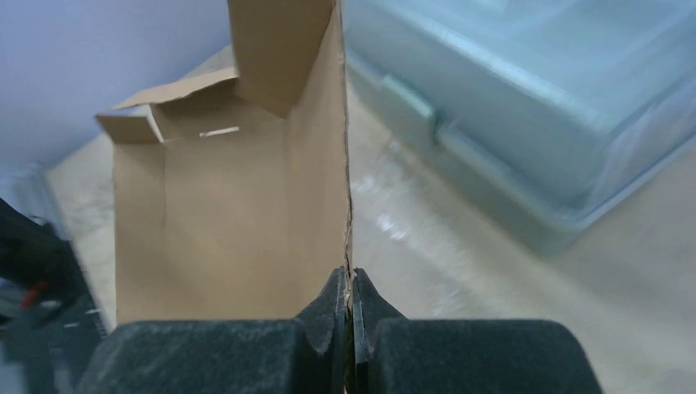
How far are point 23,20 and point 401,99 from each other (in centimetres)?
67.2

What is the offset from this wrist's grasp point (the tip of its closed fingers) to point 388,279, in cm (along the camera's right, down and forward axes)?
(4.2, 6.6, 27.5)

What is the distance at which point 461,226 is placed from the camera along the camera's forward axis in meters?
0.438

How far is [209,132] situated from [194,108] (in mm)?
32

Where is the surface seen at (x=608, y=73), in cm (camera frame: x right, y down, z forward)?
(17.3, -8.8, 24.1)

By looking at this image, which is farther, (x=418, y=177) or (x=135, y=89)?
(x=135, y=89)

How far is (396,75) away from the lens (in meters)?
0.423

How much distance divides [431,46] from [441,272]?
0.243 meters

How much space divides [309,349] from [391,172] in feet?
1.555

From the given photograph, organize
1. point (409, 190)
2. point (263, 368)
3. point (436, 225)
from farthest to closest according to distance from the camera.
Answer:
point (409, 190), point (436, 225), point (263, 368)

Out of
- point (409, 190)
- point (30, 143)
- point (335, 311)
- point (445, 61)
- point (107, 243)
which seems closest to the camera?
point (335, 311)

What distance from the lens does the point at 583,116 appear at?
0.240 m

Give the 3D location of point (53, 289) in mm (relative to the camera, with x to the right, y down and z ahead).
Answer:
(-450, 130, 526)

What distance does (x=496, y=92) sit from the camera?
0.967ft

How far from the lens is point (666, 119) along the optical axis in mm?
261

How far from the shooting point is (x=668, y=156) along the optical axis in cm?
30.8

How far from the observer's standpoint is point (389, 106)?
17.04 inches

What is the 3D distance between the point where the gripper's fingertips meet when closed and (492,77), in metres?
0.221

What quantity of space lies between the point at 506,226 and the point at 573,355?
15.65 inches

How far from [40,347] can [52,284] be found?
0.318ft

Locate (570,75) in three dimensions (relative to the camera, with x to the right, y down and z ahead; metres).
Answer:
(0.151, -0.089, 0.248)

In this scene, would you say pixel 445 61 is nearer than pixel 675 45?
No

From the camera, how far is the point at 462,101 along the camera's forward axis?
34.4 cm

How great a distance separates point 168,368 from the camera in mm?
31

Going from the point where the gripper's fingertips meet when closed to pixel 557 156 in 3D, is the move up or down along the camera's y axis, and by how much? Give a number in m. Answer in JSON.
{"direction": "up", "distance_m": 0.063}

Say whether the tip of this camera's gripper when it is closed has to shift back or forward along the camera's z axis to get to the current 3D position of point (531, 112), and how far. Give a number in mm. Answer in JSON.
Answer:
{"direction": "forward", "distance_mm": 129}
